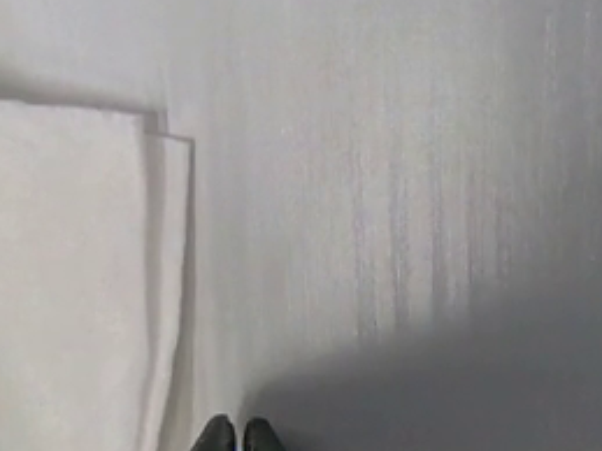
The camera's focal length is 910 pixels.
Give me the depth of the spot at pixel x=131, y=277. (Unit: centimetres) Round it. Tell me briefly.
The camera is 15 centimeters from the spot at pixel x=131, y=277.
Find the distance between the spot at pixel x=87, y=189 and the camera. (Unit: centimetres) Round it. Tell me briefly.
Close to 15 centimeters.
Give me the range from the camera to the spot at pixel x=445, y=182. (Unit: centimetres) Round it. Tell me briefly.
12 centimeters from the camera.
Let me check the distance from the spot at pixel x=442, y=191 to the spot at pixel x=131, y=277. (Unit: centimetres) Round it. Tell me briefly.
~6 centimeters
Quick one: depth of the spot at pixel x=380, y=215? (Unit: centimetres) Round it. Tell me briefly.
Close to 13 centimeters.
